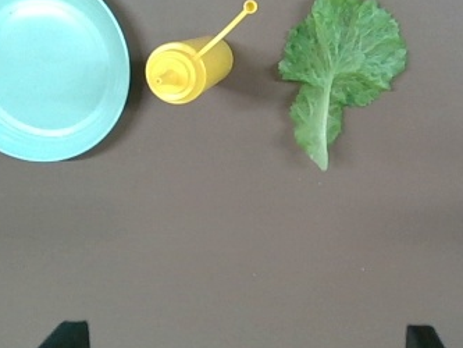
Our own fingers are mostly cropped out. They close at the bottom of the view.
(1) I'd like the distance from the camera to the green lettuce leaf at column 345, row 52. Don't use digits.
Solution: Fifty-two centimetres
(2) In gripper-forward terms, how far away is the yellow squeeze bottle at column 181, row 68 from the tips? Don't use digits.
Solution: Twenty-five centimetres
(3) From what the wrist cam shows, up or down to be dead-on the yellow squeeze bottle at column 181, row 68?
Solution: Up
(4) Given the wrist camera frame, should the end effector be moved up or down to point directly at the green lettuce leaf at column 345, row 52?
Solution: Up
(5) Which way should the end effector shift to line up with the green lettuce leaf at column 345, row 52, left or right?
Solution: Right
